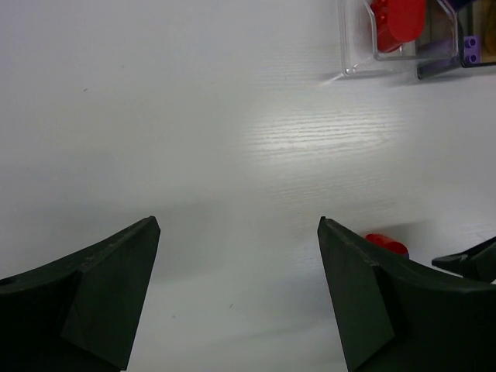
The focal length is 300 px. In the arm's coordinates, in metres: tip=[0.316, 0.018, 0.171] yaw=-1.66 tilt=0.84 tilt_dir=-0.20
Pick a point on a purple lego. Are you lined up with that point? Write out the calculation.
Purple lego: at (470, 42)
Spot straight below the gripper: (223, 198)
Gap right in the image ≈ 0.259 m
Gap up in the image ≈ 0.161 m
Image right, in the arm's axes = (cos(yaw), sin(yaw)) = (cos(-1.66), sin(-1.66)) = (-0.089, -0.996)
Image up, in the arm's axes = (-sin(yaw), cos(yaw)) = (0.996, -0.089)
Move = gap right * image right + gap up * image up = 0.259 * (-0.089, -0.996) + 0.161 * (0.996, -0.089) = (0.137, -0.272) m
Target = tip + move = (0.316, 0.018) + (0.137, -0.272) = (0.453, -0.254) m
Length of the move = sqrt(0.137^2 + (-0.272)^2) = 0.305 m
Lined up (within 0.02 m)? 0.305 >= 0.02, so no
